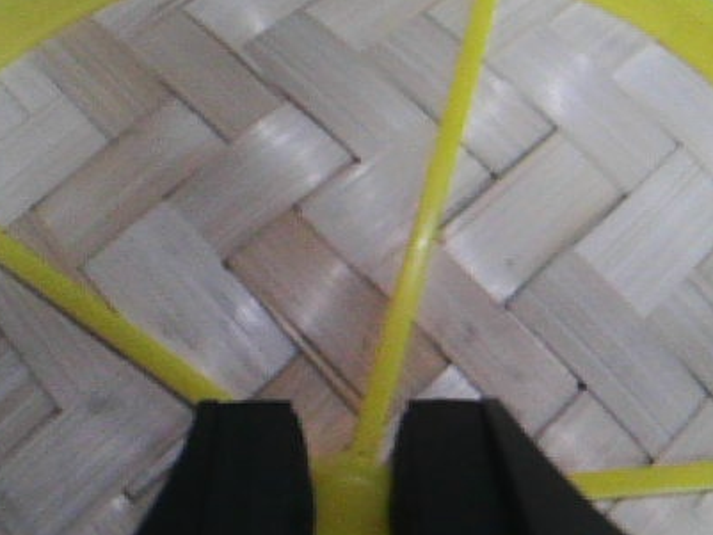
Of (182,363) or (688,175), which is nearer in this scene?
(182,363)

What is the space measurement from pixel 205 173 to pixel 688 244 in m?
0.082

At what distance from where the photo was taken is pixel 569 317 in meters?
0.143

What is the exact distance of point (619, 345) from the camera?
0.143 metres

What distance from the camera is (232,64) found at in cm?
15.0

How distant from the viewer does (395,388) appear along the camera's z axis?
13.5 cm

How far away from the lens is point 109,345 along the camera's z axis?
0.445 feet

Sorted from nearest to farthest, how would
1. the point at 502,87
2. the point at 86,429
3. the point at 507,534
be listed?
the point at 507,534 < the point at 86,429 < the point at 502,87

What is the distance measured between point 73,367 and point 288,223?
40 millimetres

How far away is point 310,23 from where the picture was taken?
0.154 meters

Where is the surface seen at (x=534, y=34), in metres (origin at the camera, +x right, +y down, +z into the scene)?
(0.032, -0.042, 0.157)

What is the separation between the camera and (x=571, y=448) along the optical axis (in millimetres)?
137

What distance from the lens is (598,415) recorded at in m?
0.140

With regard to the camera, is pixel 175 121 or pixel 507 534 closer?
pixel 507 534

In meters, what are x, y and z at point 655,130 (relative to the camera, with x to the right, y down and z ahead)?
(0.053, -0.024, 0.157)

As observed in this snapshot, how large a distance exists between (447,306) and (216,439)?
0.051 meters

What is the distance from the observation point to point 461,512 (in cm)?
9.5

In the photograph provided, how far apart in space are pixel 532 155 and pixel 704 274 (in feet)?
0.115

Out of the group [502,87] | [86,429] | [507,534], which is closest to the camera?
[507,534]

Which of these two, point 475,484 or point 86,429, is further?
point 86,429

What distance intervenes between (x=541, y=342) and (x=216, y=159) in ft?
0.199

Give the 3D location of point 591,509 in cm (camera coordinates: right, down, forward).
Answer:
(2.3, 2.4, 8.9)

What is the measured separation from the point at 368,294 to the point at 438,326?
1.2cm
